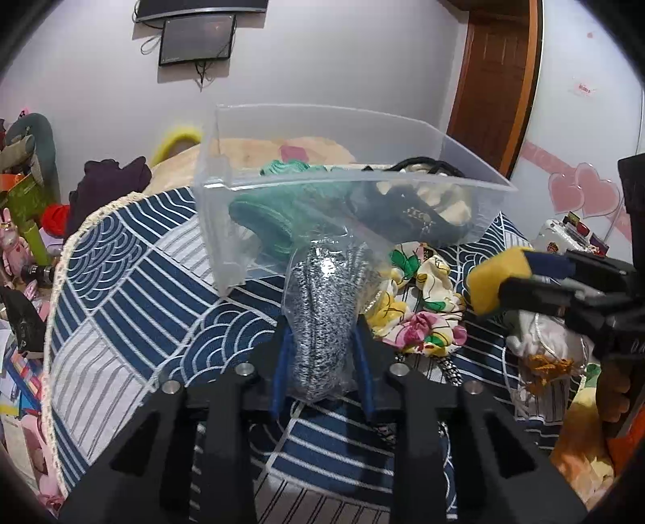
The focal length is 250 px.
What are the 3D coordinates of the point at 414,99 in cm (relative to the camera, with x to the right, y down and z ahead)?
(74.3, -130.1, 160.1)

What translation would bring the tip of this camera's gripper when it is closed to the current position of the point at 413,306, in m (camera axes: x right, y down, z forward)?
(0.059, -0.005, 0.019)

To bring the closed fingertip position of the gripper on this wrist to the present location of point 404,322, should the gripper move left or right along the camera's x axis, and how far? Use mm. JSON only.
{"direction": "right", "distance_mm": 44}

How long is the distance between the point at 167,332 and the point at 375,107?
6.172 ft

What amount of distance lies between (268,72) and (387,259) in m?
1.477

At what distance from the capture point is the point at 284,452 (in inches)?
3.54

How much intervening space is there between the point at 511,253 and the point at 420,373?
0.374 feet

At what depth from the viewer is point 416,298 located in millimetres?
153

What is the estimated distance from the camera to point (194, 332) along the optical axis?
4.71 inches

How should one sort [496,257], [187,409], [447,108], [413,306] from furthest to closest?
[447,108], [413,306], [496,257], [187,409]

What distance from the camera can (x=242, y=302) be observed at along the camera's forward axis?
5.45 inches

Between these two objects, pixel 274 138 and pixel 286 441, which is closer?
pixel 286 441

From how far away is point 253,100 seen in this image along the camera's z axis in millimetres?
1179

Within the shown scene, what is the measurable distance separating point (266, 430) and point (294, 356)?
4.4 centimetres

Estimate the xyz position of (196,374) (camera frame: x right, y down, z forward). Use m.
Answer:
(-0.064, 0.058, 0.105)

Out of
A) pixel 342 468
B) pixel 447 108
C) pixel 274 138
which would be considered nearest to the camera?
pixel 342 468

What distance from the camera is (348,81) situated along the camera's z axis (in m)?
1.323

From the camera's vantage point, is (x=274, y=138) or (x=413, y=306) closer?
(x=413, y=306)

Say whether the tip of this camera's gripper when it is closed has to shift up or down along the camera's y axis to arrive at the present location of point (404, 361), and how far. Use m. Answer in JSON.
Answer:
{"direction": "down", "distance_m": 0.022}

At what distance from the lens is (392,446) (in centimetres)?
9.7

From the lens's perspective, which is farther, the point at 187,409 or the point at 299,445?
the point at 299,445

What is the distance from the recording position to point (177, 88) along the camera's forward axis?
3.005 feet

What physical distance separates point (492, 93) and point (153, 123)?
238.2 centimetres

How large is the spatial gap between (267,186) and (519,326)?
18.2 cm

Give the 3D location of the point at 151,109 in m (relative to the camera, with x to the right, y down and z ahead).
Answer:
(-0.928, -0.820, 0.911)

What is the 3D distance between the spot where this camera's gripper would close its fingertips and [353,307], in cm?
2.8

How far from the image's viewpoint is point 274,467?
3.30 inches
